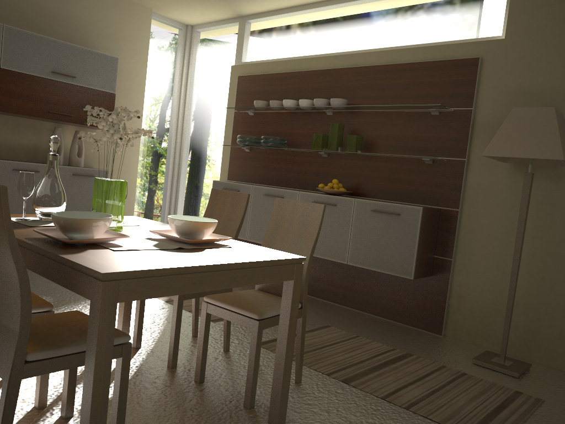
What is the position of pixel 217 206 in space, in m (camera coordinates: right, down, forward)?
(-0.43, -0.03, 3.23)

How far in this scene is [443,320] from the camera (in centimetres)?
399

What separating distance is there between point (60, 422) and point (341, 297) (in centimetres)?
297

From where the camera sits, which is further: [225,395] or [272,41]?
[272,41]

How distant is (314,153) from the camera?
490cm

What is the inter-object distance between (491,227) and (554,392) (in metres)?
1.25

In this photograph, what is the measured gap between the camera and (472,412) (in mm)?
2628

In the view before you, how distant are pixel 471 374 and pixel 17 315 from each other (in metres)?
2.75

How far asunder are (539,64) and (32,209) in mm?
4655

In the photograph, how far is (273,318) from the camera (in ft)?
8.06

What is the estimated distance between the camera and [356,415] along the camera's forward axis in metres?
2.44

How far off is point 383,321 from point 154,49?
431 centimetres

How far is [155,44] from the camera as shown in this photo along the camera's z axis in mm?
6136

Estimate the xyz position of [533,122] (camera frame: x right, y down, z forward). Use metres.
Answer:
(1.64, -0.58, 3.18)

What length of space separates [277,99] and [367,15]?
1.22 m

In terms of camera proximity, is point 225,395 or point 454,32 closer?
point 225,395

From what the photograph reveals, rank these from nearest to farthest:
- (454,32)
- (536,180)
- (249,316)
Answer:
(249,316)
(536,180)
(454,32)

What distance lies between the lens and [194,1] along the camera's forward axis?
5.48m

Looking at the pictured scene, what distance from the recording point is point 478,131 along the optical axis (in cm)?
388

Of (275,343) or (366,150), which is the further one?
(366,150)

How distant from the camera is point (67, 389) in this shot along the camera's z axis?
2.10 m

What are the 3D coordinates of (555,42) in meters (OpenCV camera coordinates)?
(1.97, -1.23, 3.54)

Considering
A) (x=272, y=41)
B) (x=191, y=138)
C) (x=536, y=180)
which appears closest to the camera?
(x=536, y=180)
